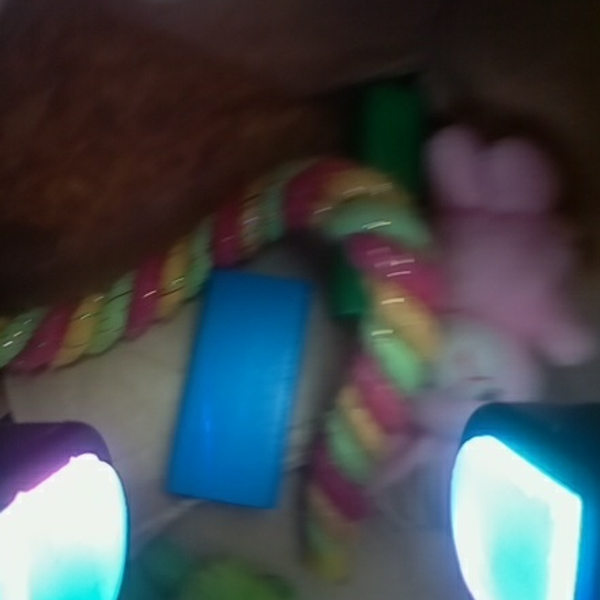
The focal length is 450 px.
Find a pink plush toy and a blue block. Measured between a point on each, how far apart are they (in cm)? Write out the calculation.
Pink plush toy: pixel (505, 251), depth ≈ 11.5 cm
Blue block: pixel (242, 380), depth ≈ 12.7 cm
Offset in the image plane ≈ 7.8 cm
Depth offset = 12.7 − 11.5 = 1.2 cm
Straight-line distance = √(offset in the image plane² + depth offset²) = √(7.8² + 1.2²) = 7.9 cm
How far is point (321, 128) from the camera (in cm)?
14.0
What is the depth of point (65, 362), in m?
0.138
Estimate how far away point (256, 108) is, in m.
0.132
